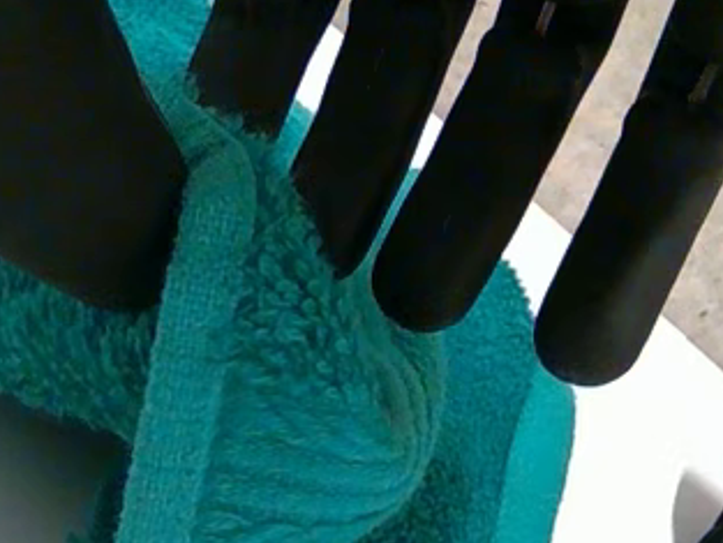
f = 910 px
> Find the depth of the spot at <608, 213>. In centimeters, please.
13 cm.
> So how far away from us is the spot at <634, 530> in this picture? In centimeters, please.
29 cm.
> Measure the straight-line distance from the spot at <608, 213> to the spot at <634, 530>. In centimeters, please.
20 cm.
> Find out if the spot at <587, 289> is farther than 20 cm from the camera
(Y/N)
N.
